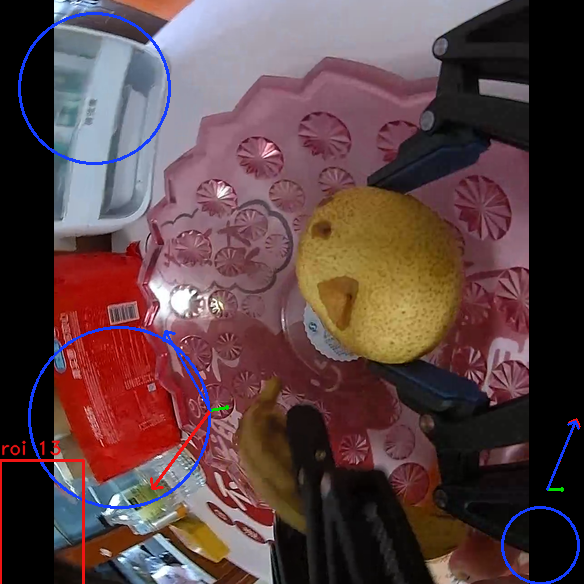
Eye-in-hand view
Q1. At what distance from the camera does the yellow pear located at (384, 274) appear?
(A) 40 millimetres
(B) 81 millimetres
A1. B

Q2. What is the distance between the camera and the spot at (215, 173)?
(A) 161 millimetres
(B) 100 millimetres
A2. A

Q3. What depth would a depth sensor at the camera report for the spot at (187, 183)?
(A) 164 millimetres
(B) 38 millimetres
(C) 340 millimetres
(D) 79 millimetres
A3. A

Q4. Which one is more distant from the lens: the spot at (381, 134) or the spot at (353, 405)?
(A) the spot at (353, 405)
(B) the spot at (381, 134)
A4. A

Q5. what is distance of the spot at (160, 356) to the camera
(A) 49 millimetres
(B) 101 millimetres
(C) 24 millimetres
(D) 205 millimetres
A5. D

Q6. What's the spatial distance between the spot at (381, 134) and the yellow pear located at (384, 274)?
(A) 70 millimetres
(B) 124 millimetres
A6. A

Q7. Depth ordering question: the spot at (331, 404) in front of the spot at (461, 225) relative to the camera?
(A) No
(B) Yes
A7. A

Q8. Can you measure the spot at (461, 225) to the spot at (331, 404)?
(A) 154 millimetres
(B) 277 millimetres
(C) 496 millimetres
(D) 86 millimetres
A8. A

